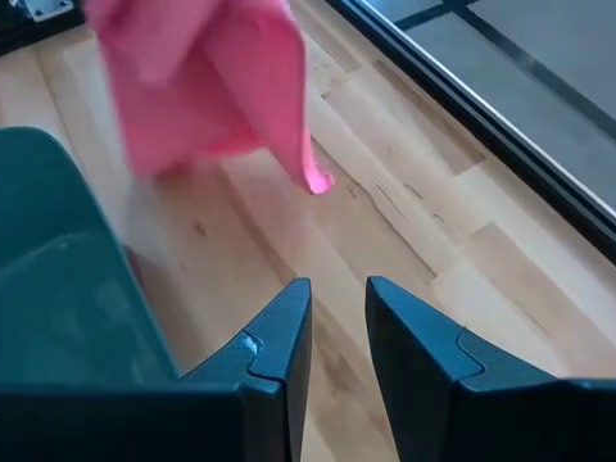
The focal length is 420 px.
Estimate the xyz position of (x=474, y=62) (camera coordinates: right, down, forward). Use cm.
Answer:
(68.4, -69.5, 171.2)

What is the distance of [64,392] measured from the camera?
0.034 metres

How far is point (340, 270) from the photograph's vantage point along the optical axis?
1.154 ft

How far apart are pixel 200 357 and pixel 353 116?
10.85 inches

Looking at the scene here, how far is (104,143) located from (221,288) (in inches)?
8.53

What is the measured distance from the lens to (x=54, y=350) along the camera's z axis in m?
0.326

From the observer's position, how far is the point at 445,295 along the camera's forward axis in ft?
1.102

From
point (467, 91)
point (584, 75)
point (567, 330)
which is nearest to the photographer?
point (567, 330)

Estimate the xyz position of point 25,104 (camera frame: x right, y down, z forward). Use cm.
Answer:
(-32.3, -14.5, 47.2)

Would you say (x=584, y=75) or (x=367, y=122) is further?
(x=584, y=75)

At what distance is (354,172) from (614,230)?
221mm

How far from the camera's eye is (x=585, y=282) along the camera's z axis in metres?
0.334

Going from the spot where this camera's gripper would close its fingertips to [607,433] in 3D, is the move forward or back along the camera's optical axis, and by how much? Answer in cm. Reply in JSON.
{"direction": "back", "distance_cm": 7.4}

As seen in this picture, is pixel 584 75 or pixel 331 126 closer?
pixel 331 126

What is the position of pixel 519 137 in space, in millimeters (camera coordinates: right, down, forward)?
(197, -87, 389)

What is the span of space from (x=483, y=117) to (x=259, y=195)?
22.8 centimetres

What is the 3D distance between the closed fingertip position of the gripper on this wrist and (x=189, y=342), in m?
0.253

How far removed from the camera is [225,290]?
34.9cm

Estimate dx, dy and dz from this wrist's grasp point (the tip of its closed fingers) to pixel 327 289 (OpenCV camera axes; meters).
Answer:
(0.006, 0.030, 0.235)

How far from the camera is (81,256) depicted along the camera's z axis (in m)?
0.364

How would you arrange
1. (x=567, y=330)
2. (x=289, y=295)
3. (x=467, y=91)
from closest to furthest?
(x=289, y=295) < (x=567, y=330) < (x=467, y=91)

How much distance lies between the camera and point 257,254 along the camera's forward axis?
1.191ft

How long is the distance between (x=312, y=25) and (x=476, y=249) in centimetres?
33.8

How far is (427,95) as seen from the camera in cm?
44.1

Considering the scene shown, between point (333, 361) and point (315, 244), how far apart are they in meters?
0.100

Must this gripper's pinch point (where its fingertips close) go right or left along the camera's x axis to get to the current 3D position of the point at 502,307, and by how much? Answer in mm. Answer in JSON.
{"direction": "right", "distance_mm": 143}

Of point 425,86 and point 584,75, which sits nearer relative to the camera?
point 425,86
